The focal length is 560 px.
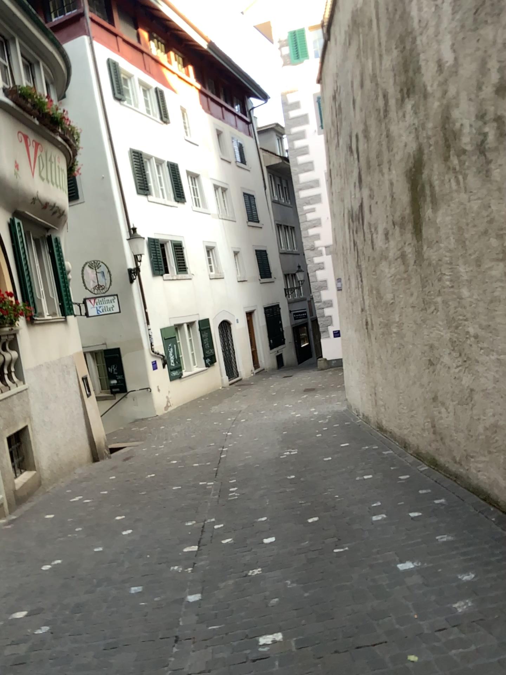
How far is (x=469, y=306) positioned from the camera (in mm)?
4098

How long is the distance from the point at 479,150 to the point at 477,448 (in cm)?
217

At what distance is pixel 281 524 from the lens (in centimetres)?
457

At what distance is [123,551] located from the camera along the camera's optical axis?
4586mm

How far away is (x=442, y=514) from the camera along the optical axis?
4105 mm

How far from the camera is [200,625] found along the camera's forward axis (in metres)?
3.02

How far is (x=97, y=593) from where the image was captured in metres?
3.73

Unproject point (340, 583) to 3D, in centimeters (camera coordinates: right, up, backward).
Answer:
(51, -146, -323)

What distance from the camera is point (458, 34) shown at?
3.63 meters

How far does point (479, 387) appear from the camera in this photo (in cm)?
409

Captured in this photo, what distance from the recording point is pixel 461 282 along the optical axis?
4.13 m

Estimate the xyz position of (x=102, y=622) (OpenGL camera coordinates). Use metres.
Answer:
(-0.87, -1.71, -3.27)

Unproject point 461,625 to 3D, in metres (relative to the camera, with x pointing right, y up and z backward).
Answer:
(0.96, -1.35, -2.55)

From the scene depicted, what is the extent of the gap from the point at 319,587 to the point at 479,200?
8.46ft

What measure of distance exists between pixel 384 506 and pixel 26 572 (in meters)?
2.88
